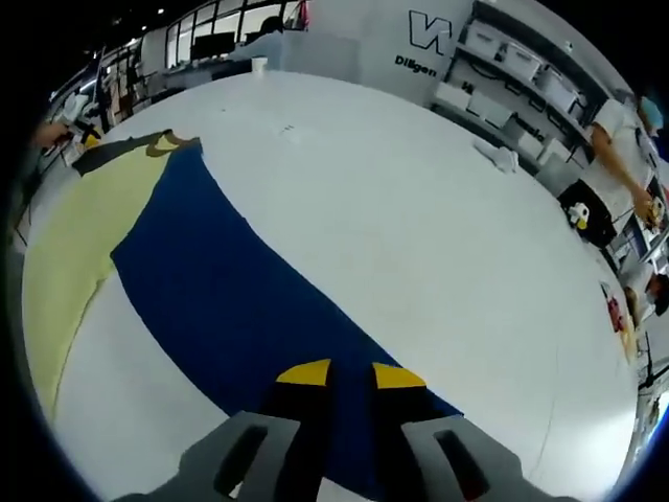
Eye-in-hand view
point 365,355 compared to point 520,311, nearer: Point 365,355.
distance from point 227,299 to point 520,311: 27.5 centimeters.
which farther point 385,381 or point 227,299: Point 227,299.
